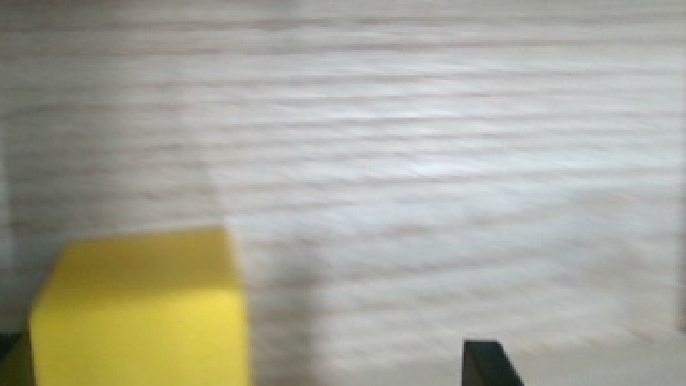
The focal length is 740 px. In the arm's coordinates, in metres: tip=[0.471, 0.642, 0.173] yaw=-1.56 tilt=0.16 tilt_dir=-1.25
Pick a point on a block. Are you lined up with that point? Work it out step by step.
Block: pixel (144, 364)
Spot straight below the gripper: (250, 351)
Error right in the picture ≈ -0.024 m
Error up in the picture ≈ -0.002 m
Picture right, in the arm's axes = (cos(yaw), sin(yaw)) = (cos(-1.56), sin(-1.56)) = (0.011, -1.000)
Picture up, in the arm's axes = (-sin(yaw), cos(yaw)) = (1.000, 0.011)
Move = error right × picture right + error up × picture up = -0.024 × (0.011, -1.000) + (-0.002) × (1.000, 0.011) = (-0.002, 0.024) m
Goal = tip + move = (0.471, 0.642) + (-0.002, 0.024) = (0.469, 0.666) m
Distance to move = √((-0.002)² + 0.024²) = 0.024 m
Lined up (within 0.02 m)? 0.024 ≥ 0.02, so no
